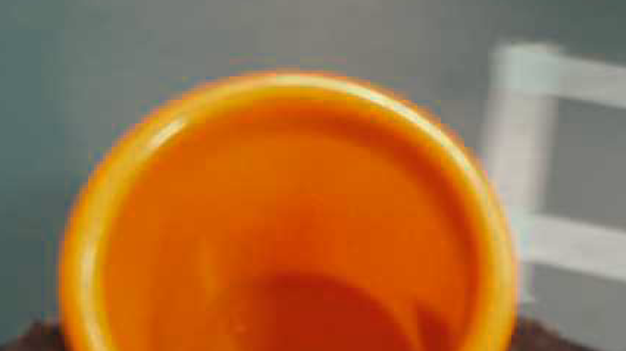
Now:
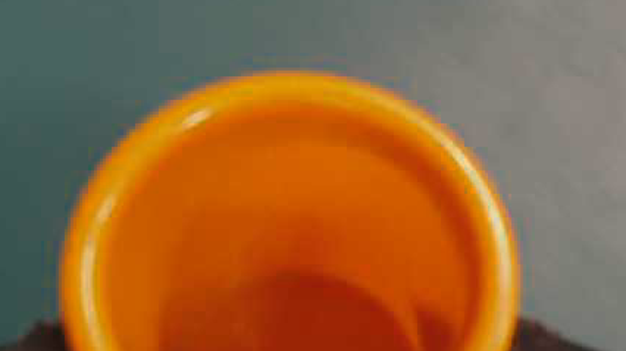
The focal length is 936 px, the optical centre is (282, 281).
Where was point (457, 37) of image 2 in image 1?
out of view
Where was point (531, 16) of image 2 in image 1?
out of view
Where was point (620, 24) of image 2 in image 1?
out of view
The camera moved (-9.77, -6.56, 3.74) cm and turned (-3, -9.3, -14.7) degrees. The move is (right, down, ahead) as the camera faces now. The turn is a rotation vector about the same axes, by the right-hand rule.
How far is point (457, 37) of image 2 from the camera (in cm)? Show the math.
In image 1: out of view, so can't triangulate
Depth by eye ≈ 19.3 cm
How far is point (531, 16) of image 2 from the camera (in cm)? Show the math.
In image 1: out of view, so can't triangulate
Depth by eye ≈ 19.8 cm
